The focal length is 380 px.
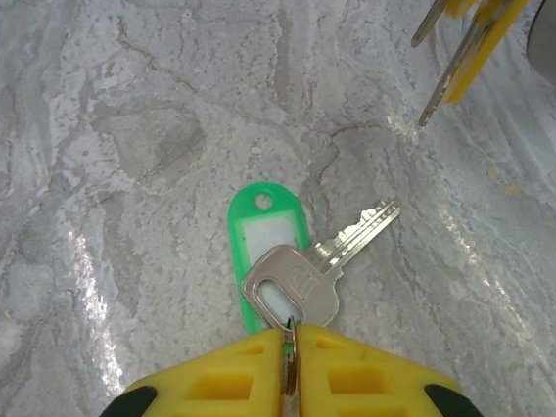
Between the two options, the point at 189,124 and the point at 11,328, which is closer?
the point at 11,328

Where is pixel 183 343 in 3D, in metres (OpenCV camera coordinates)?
(-0.025, 0.036, 0.102)

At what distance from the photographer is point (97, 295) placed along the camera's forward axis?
10.6cm

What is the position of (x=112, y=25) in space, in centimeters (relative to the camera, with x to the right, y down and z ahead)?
(-6.2, -6.8, 14.1)

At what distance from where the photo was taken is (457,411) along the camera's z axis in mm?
56

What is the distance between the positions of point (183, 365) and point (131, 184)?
0.211 ft

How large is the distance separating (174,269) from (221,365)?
0.042m

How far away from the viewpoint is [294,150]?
0.123m

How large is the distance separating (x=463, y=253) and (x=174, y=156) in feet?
0.306

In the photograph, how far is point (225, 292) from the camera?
107 millimetres

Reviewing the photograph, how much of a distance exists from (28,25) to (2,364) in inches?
4.62

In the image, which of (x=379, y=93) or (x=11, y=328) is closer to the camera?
(x=11, y=328)

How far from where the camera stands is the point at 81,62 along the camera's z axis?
135 mm

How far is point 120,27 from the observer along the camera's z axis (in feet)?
0.463

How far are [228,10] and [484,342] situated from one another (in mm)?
142

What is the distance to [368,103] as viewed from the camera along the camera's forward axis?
0.130 meters

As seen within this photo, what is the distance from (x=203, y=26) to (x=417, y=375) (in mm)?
134

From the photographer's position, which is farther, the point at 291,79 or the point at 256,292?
the point at 291,79

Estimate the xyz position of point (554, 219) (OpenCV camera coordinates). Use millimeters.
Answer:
(86, 3, 115)

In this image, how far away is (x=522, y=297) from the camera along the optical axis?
4.21 inches

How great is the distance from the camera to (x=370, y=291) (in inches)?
4.22
